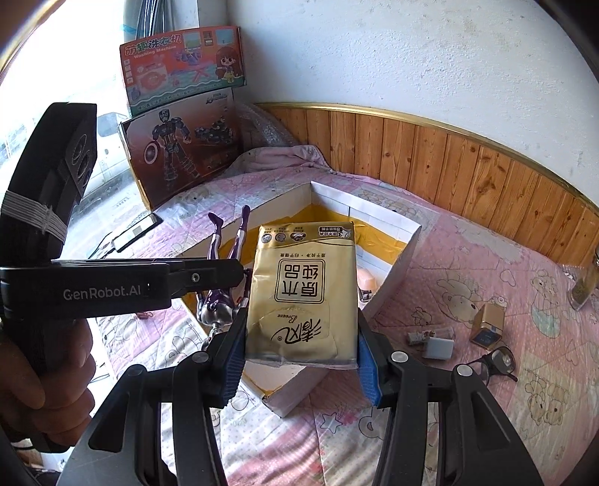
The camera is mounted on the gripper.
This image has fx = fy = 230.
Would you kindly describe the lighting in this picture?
Bright daylight comes in from the left, leaving that side overexposed while the rest is clearly lit.
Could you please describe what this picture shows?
A hand-held gripper holds a gold package with Chinese writing above an open white box on a pink patterned bed cover, with other small items and boxes around it.
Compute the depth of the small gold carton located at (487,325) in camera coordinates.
24.4 centimeters.
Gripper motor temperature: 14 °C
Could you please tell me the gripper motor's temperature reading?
The gripper motor temperature reads 14 °C.
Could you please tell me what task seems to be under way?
Picking up or placing a package
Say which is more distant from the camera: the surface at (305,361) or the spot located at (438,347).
The spot located at (438,347).
